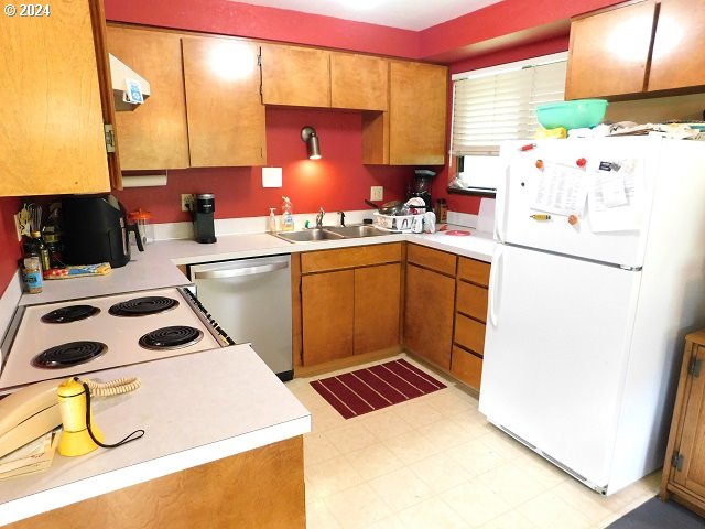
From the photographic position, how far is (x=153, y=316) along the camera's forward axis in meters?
1.63

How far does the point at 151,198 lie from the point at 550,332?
2437mm

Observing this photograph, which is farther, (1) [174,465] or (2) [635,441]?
(2) [635,441]

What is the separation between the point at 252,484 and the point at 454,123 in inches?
126

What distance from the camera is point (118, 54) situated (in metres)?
2.43

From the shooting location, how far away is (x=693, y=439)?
6.21 ft

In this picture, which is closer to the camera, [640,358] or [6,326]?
[6,326]

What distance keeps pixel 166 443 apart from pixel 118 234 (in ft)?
5.53

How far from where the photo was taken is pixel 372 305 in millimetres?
3211

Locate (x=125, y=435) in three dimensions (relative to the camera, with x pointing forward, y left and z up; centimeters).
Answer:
(92, 45, -34)

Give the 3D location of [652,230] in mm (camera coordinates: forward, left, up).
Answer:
(1727, -1118, 125)

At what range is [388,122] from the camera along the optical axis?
334 centimetres

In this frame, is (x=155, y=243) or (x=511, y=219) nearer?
(x=511, y=219)

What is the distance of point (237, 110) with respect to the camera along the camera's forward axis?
2.80 meters

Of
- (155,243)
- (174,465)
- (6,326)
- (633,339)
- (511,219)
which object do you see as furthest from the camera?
(155,243)

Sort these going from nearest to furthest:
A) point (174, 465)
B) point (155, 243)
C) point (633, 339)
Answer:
point (174, 465), point (633, 339), point (155, 243)

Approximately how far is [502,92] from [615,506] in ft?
8.40

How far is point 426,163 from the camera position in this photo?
3580mm

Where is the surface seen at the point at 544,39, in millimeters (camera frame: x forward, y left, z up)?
(2850, -1182, 1385)

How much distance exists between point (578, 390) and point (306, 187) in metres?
2.25

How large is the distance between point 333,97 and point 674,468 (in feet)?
8.96

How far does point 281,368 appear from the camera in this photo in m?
2.96

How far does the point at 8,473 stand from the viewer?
797mm
